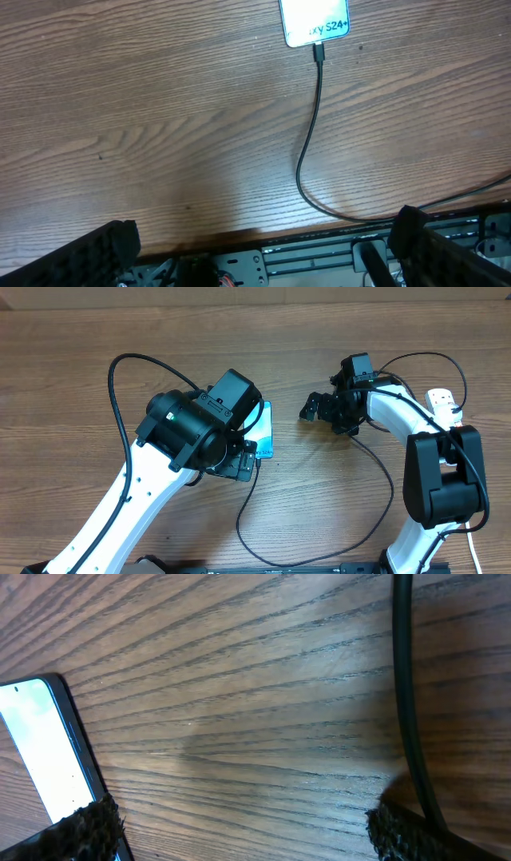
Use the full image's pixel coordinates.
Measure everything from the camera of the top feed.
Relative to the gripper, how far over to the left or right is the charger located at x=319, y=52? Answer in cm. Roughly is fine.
Right: 8 centimetres
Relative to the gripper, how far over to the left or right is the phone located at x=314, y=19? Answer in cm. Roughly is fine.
Right: 7 centimetres
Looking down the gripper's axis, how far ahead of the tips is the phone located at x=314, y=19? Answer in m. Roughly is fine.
Approximately 0.27 metres
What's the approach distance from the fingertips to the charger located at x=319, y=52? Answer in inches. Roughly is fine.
Approximately 10 inches
